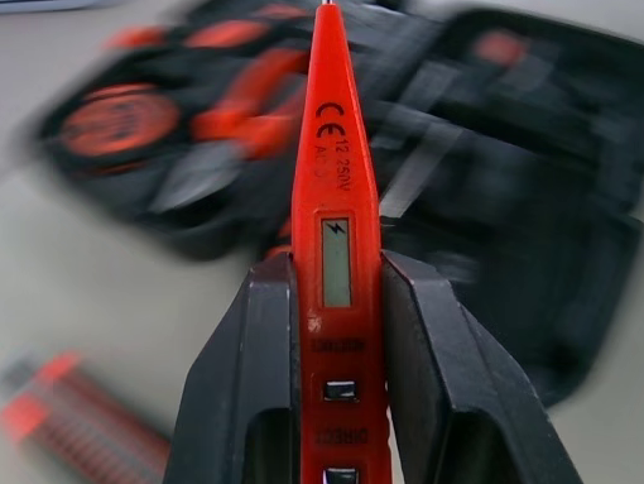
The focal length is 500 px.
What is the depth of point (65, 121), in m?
0.275
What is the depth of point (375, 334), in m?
0.088
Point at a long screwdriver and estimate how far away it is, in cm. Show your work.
Pixel: (336, 212)
Endpoints: (293, 235), (379, 232)
Size in pixels = √((379 − 293)² + (235 − 232)²) = 86 px
Real size ≈ 1.6 cm
Depth = focal length × real size ÷ size in pixels = 500 × 1.6 ÷ 86 = 9.3 cm
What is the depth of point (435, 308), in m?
0.074
